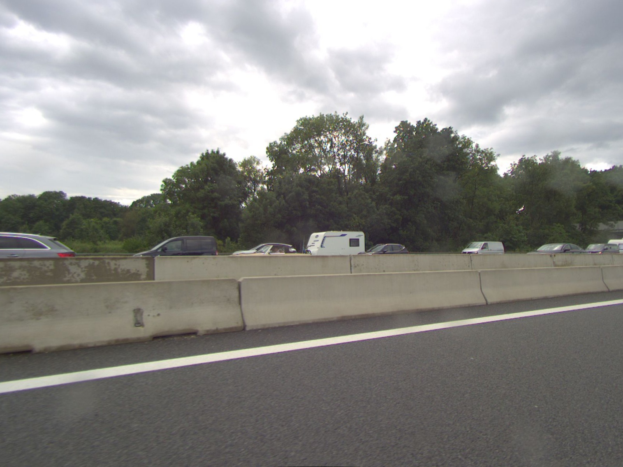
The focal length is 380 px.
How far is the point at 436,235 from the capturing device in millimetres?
62984

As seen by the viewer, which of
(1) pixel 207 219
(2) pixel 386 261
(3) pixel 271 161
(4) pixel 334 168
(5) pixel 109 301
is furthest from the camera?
(4) pixel 334 168

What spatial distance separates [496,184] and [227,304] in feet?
231

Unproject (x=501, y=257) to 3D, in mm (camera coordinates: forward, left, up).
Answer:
(16633, -8332, -1011)

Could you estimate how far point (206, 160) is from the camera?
5151 cm

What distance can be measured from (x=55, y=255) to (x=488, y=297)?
10057 millimetres

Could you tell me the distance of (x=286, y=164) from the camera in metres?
55.9

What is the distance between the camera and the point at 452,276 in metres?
8.78

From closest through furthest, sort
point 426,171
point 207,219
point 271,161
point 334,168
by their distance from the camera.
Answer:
point 207,219 < point 426,171 < point 271,161 < point 334,168

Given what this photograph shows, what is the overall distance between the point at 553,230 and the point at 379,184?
1587 inches

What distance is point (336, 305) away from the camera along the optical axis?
707 cm

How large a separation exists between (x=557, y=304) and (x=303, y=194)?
40126 mm

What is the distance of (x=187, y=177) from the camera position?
50991 mm

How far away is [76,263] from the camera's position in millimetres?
8905

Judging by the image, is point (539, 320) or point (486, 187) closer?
point (539, 320)

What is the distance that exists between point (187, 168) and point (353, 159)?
2678cm

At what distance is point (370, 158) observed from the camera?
6487 cm

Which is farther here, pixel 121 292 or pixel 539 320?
pixel 539 320

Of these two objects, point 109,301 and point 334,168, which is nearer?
point 109,301

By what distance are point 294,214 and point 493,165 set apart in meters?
39.5

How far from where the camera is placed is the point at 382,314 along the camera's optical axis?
24.4ft

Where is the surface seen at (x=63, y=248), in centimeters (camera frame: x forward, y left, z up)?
(1070, 682, -40)

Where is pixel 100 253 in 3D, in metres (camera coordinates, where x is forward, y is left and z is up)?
(9.19, 4.98, -0.45)
